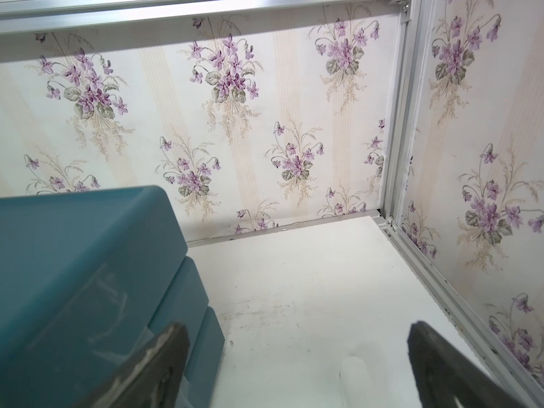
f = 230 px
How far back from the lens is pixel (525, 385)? 256 millimeters
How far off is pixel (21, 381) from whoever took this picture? 101 millimeters
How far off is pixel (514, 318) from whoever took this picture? 277 millimeters
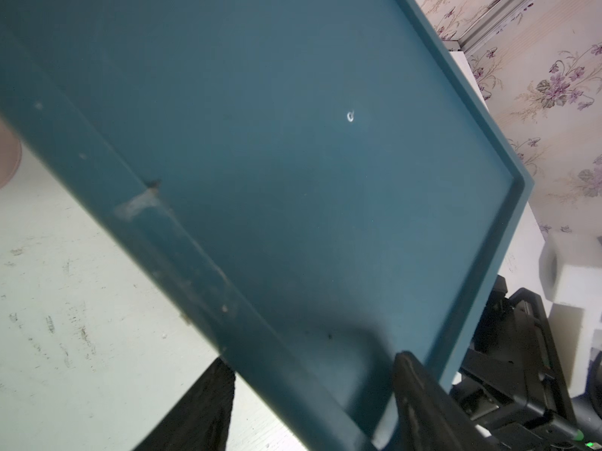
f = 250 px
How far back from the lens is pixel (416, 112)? 140 millimeters
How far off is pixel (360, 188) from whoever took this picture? 116 millimeters
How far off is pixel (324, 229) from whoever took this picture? 105 millimeters
